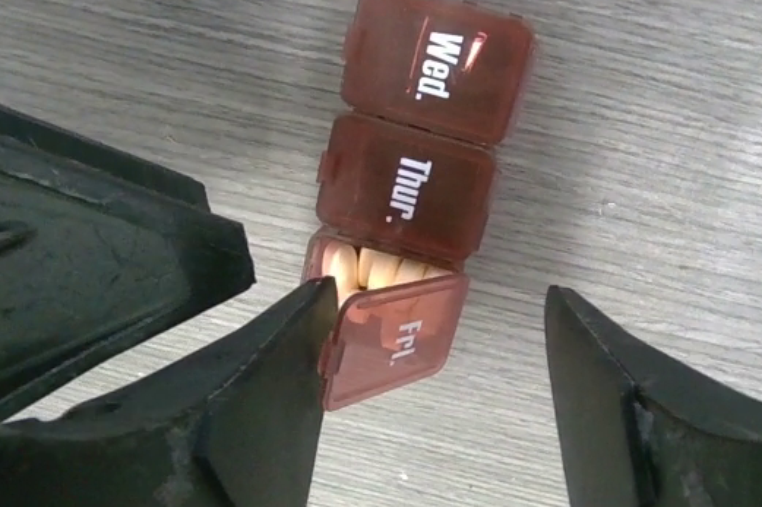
1. lateral delta fingertips to the case seen at (407, 161)
Answer in centimeters.
It comes to 0.6 centimeters to the left.
2. With respect to the gripper, is the pill seen at (386, 262) located on the left or on the right?
Confirmed: left.
3. Going 3 centimeters along the direction the fingers point: short of the case seen at (407, 161) still?
No.
